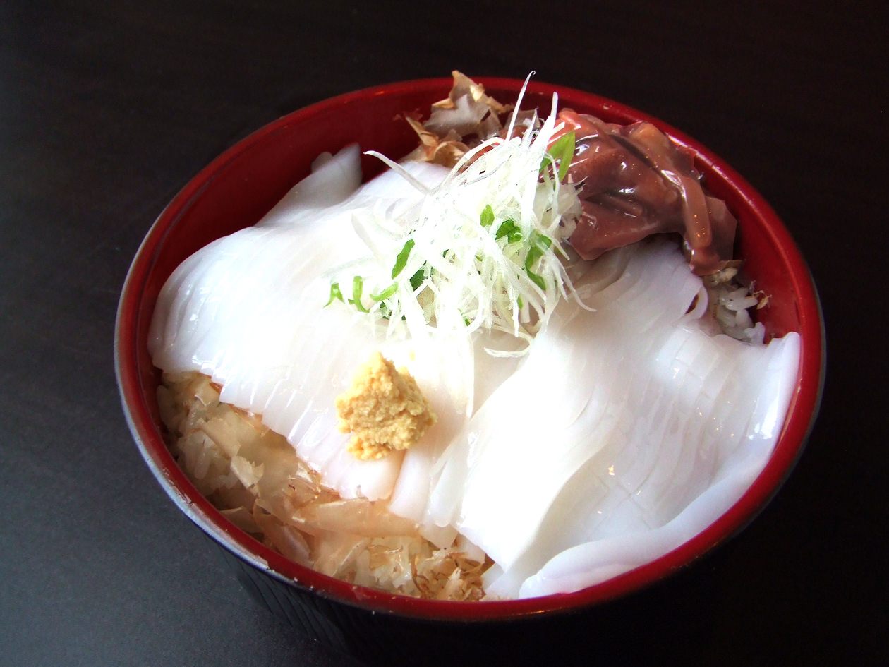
Measured across, the shredded white scallion at 473,245 comes to 51 mm.
By my estimate, the shredded white scallion at 473,245 is 262 mm from the camera.
